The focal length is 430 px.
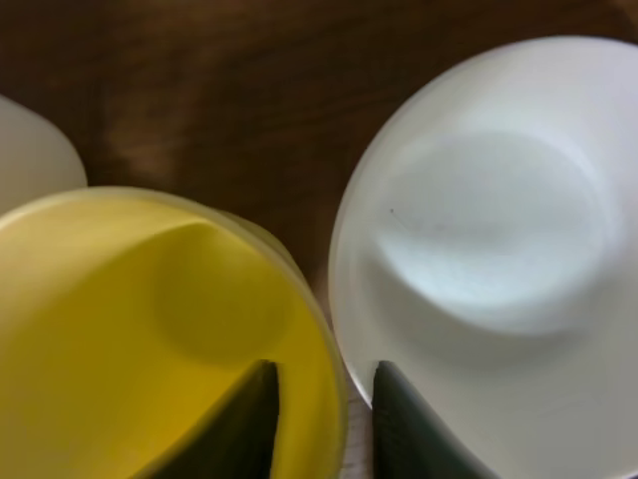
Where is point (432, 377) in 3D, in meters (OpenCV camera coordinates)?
(0.039, 0.047, 0.146)

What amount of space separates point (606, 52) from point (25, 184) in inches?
5.91

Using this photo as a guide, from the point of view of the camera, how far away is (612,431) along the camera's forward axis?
4.91 inches

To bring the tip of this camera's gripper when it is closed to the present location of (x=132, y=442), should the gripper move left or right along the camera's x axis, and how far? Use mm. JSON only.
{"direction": "left", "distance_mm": 49}

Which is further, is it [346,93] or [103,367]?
[346,93]

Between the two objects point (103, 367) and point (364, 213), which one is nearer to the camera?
point (103, 367)

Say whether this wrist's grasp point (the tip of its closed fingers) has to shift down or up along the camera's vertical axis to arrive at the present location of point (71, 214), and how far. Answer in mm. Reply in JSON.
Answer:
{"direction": "up", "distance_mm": 39}

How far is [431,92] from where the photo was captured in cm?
10.2

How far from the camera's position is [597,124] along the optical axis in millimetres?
129

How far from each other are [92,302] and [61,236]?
0.111 ft

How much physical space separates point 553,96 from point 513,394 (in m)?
0.096

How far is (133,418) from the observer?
11.8 cm

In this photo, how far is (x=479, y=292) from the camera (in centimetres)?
15.5

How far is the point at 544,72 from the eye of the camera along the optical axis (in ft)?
0.364

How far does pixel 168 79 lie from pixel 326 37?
0.056m

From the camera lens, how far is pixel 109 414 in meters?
0.112

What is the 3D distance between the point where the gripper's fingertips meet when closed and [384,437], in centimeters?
2.4

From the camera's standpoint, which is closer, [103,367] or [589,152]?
[103,367]

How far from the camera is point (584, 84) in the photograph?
0.375ft

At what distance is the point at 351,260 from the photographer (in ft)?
0.460

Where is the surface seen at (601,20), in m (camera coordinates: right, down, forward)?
(0.097, -0.075, 0.145)

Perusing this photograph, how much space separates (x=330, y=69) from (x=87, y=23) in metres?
0.083

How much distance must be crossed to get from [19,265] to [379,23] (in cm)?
12.7

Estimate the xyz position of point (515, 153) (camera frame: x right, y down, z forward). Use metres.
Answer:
(0.068, -0.030, 0.149)

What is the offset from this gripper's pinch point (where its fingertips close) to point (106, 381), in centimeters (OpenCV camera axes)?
(-5.8, 0.4, 2.2)
